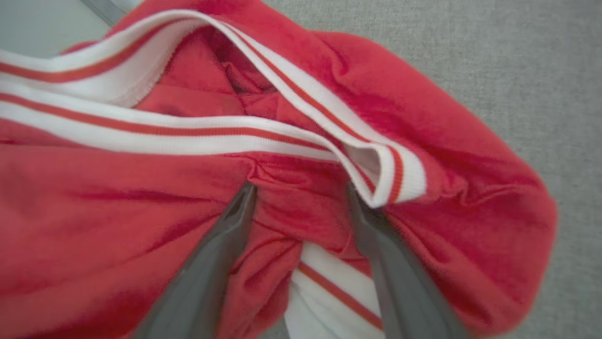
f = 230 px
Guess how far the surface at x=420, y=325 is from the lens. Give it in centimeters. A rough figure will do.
5
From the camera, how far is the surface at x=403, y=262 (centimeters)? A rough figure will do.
7
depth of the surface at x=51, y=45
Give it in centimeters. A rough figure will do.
40
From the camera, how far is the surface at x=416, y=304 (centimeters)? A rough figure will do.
6
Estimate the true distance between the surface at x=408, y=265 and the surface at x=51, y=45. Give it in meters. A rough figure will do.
0.65
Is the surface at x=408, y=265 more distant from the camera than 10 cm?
No
